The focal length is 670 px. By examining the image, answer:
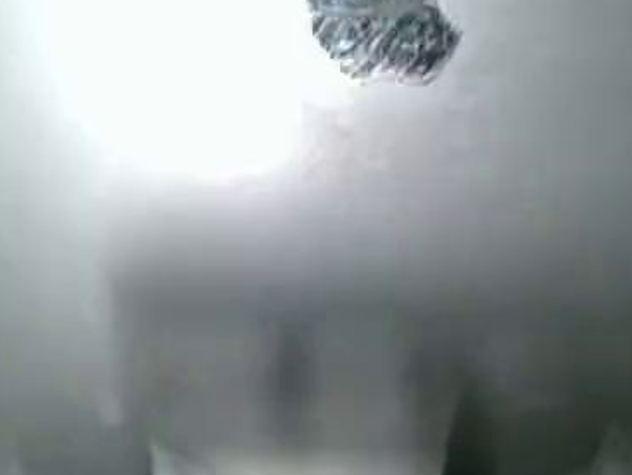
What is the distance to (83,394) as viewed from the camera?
12.3 cm

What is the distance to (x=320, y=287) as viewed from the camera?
0.379 feet

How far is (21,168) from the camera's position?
114 millimetres

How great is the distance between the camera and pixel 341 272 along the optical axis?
0.376 feet

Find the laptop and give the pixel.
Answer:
(465, 211)

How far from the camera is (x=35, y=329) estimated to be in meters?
0.12
